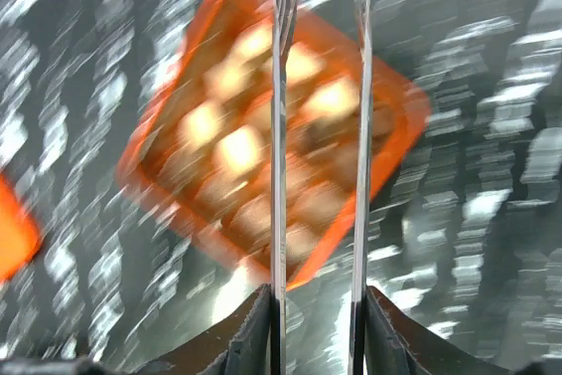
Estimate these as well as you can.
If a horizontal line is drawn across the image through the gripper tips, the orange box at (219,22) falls above it.
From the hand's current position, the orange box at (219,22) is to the left.
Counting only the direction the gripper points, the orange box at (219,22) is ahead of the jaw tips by 10 in.
